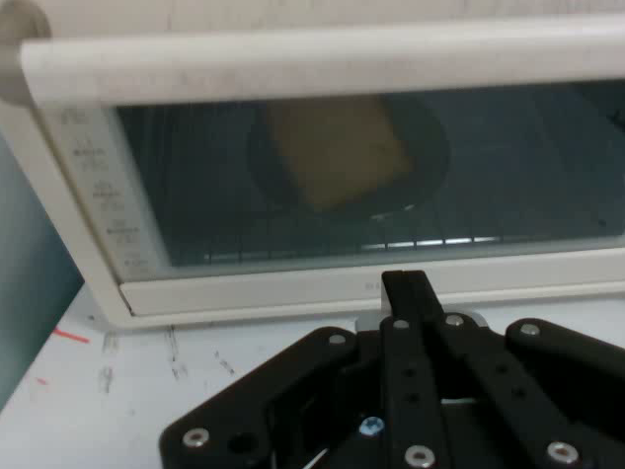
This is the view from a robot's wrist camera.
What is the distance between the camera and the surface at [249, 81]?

23.0 cm.

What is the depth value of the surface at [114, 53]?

22.3 cm.

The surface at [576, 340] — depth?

13.9 cm.

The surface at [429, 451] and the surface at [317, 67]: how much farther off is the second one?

13.3 cm.

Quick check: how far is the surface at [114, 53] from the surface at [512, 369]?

18.0 cm.

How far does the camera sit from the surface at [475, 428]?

11.2 cm.

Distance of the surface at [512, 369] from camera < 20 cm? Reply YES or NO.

YES.

